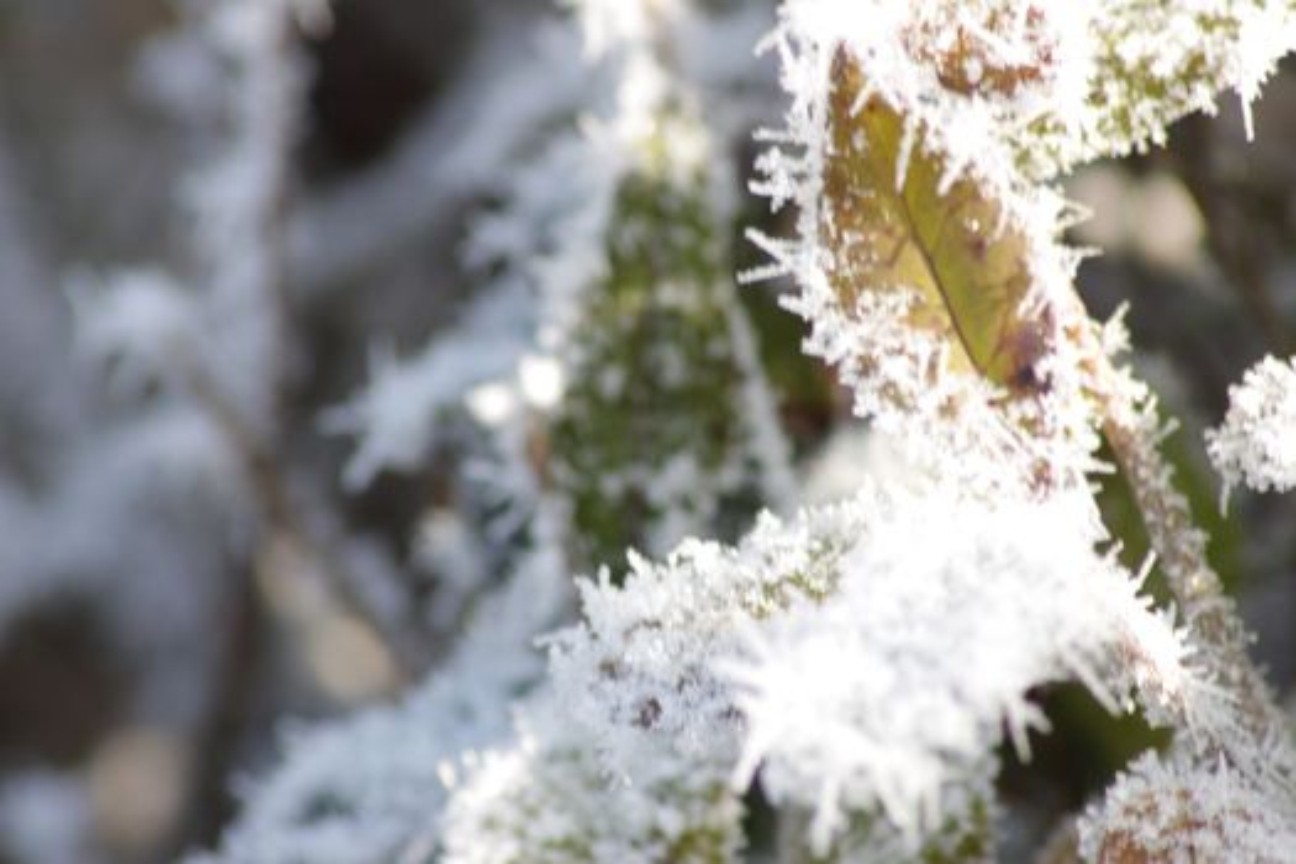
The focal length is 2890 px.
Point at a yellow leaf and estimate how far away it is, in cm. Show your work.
Position in the image: (924, 238)
Edge pixels: (833, 67), (1035, 391)
Size in the image = sqrt((1035 - 833)**2 + (391 - 67)**2) = 382 px
Physical size ~ 2.5 cm
Distance = focal length * physical size / size in the image = 2890 * 2.5 / 382 = 18.9 cm
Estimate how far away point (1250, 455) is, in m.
0.187
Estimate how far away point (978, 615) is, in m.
0.161
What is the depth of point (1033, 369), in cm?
18.9
